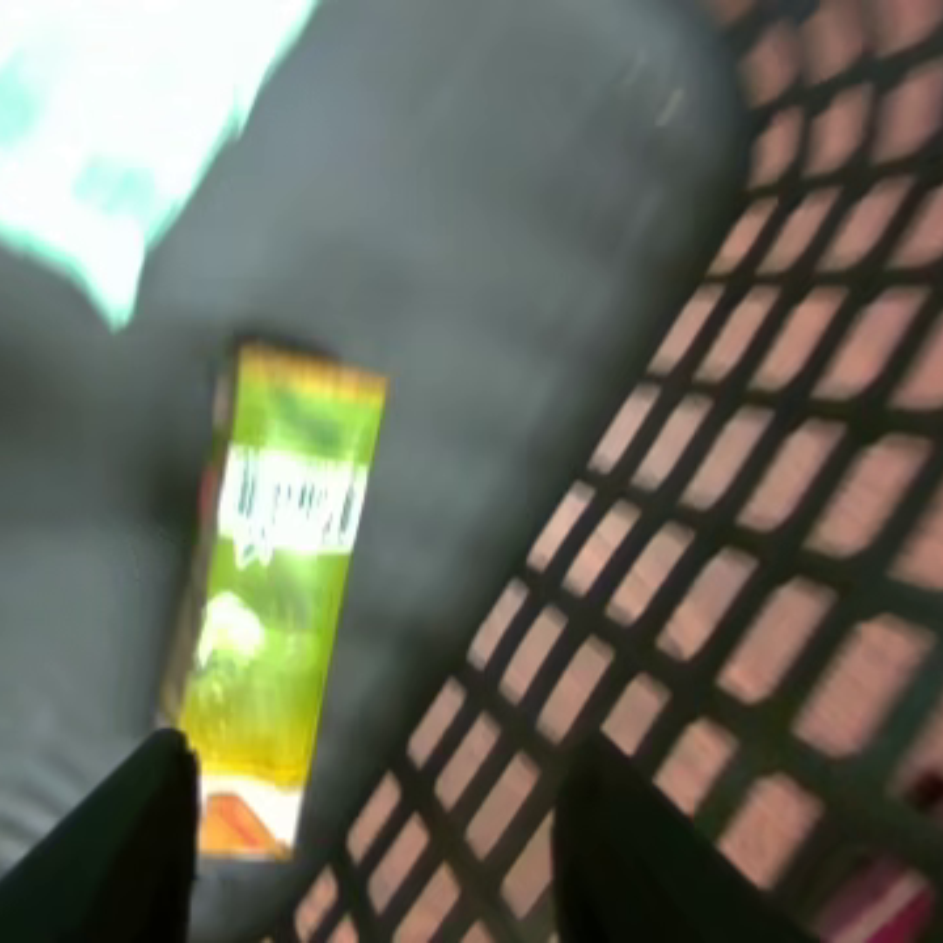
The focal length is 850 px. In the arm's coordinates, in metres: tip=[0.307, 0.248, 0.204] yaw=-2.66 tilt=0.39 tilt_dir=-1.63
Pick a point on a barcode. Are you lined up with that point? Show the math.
Barcode: at (292, 496)
Where the gripper would land: (257, 547)
Offset right in the image ≈ 0.008 m
Offset up in the image ≈ 0.014 m
Image right, in the arm's axes = (cos(yaw), sin(yaw)) = (cos(-2.66), sin(-2.66)) = (-0.886, -0.463)
Image up, in the arm's axes = (-sin(yaw), cos(yaw)) = (0.463, -0.886)
Move = offset right · image right + offset up · image up = 0.008 · (-0.886, -0.463) + 0.014 · (0.463, -0.886) = (-0.001, -0.016) m
Target = tip + move = (0.307, 0.248) + (-0.001, -0.016) = (0.306, 0.232) m
Distance to move = √((-0.001)² + (-0.016)²) = 0.016 m
Lined up (within 0.02 m)? 0.016 < 0.02, so yes
